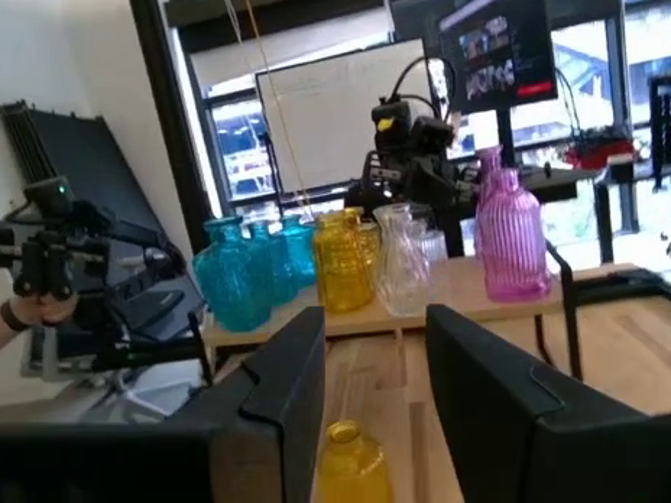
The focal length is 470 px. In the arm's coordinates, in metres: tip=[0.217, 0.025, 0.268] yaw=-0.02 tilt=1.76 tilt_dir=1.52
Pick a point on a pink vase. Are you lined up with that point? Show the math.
Pink vase: pixel (514, 243)
Spot straight below the gripper: below the image
Error right in the image ≈ 0.158 m
Error up in the image ≈ 0.353 m
Image right, in the arm's axes = (cos(yaw), sin(yaw)) = (cos(-0.02), sin(-0.02)) = (1.000, -0.020)
Image up, in the arm's axes = (-sin(yaw), cos(yaw)) = (0.020, 1.000)
Move = error right × image right + error up × image up = 0.158 × (1.000, -0.020) + 0.353 × (0.020, 1.000) = (0.165, 0.350) m
New position = tip + move = (0.217, 0.025) + (0.165, 0.350) = (0.382, 0.375) m
Length of the move = √(0.165² + 0.350²) = 0.387 m
Lined up (within 0.02 m)? 0.387 ≥ 0.02, so no
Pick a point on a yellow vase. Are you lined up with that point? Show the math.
Yellow vase: pixel (352, 460)
Spot straight below the gripper: below the image
Error right in the image ≈ -0.031 m
Error up in the image ≈ 0.252 m
Image right, in the arm's axes = (cos(yaw), sin(yaw)) = (cos(-0.02), sin(-0.02)) = (1.000, -0.020)
Image up, in the arm's axes = (-sin(yaw), cos(yaw)) = (0.020, 1.000)
Move = error right × image right + error up × image up = -0.031 × (1.000, -0.020) + 0.252 × (0.020, 1.000) = (-0.026, 0.253) m
New position = tip + move = (0.217, 0.025) + (-0.026, 0.253) = (0.191, 0.278) m
Length of the move = √((-0.026)² + 0.253²) = 0.254 m
Lined up (within 0.02 m)? 0.254 ≥ 0.02, so no
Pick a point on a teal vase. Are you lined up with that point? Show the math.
Teal vase: pixel (227, 265)
Spot straight below the gripper: below the image
Error right in the image ≈ -0.138 m
Error up in the image ≈ 0.403 m
Image right, in the arm's axes = (cos(yaw), sin(yaw)) = (cos(-0.02), sin(-0.02)) = (1.000, -0.020)
Image up, in the arm's axes = (-sin(yaw), cos(yaw)) = (0.020, 1.000)
Move = error right × image right + error up × image up = -0.138 × (1.000, -0.020) + 0.403 × (0.020, 1.000) = (-0.130, 0.406) m
New position = tip + move = (0.217, 0.025) + (-0.130, 0.406) = (0.087, 0.431) m
Length of the move = √((-0.130)² + 0.406²) = 0.426 m
Lined up (within 0.02 m)? 0.426 ≥ 0.02, so no
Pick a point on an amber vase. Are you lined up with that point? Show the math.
Amber vase: pixel (343, 271)
Spot straight below the gripper: below the image
Error right in the image ≈ -0.014 m
Error up in the image ≈ 0.403 m
Image right, in the arm's axes = (cos(yaw), sin(yaw)) = (cos(-0.02), sin(-0.02)) = (1.000, -0.020)
Image up, in the arm's axes = (-sin(yaw), cos(yaw)) = (0.020, 1.000)
Move = error right × image right + error up × image up = -0.014 × (1.000, -0.020) + 0.403 × (0.020, 1.000) = (-0.006, 0.403) m
New position = tip + move = (0.217, 0.025) + (-0.006, 0.403) = (0.211, 0.428) m
Length of the move = √((-0.006)² + 0.403²) = 0.403 m
Lined up (within 0.02 m)? 0.403 ≥ 0.02, so no
